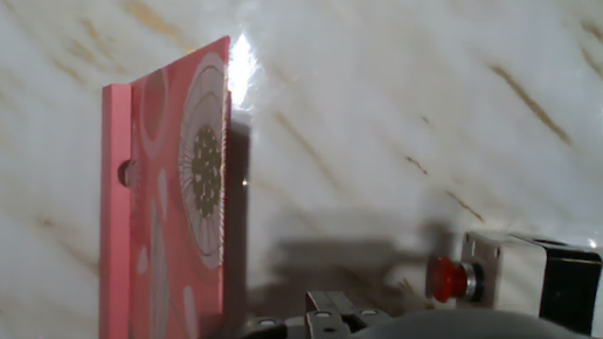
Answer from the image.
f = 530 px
teleop here, will the red button near 448,272 fit between the pads at 40 mm open? Answer: yes
How far away from the viewer does the red button near 448,272 sit? Give it in millimetres. Answer: 391 mm
